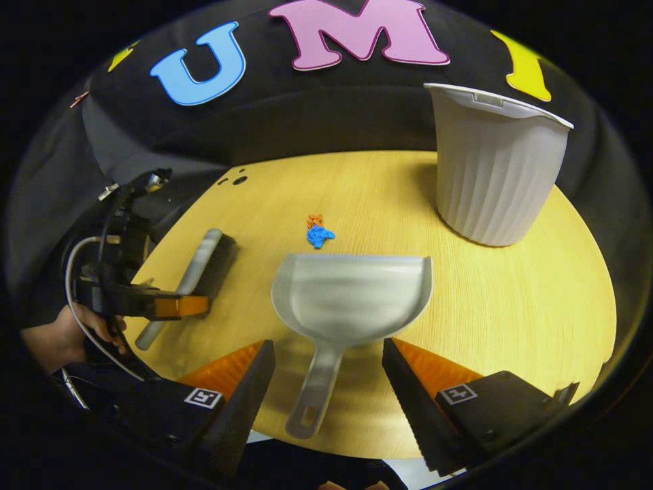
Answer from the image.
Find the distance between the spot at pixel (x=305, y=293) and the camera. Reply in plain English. Looks like 11.5 inches.
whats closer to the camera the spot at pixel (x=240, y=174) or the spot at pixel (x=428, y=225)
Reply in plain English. The spot at pixel (x=428, y=225) is closer to the camera.
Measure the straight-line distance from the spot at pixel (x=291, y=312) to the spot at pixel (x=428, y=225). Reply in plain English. 10.7 inches or so.
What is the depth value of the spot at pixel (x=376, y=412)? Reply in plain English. That's 6.5 inches.
